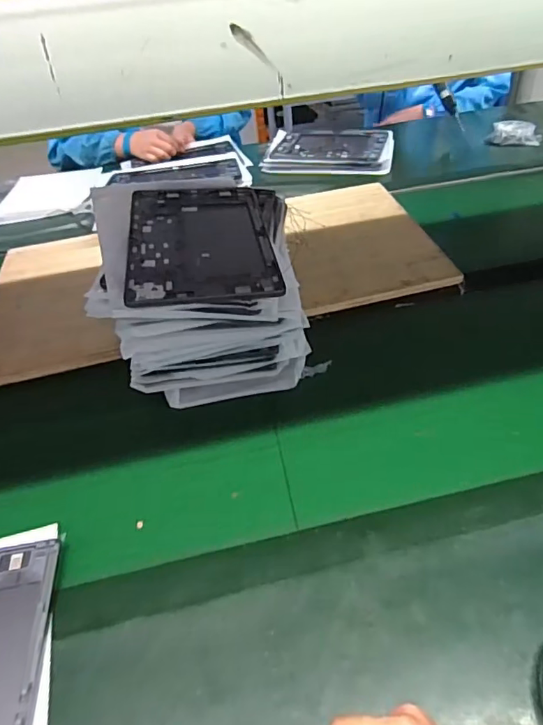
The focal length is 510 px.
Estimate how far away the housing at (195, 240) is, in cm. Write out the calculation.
Edge pixels: (123, 287), (286, 287)
Actual size ≈ 20.3 cm
Size in the image = 286 - 123 = 163 px
Distance = focal length * actual size / size in the image = 510 * 20.3 / 163 = 63.5 cm
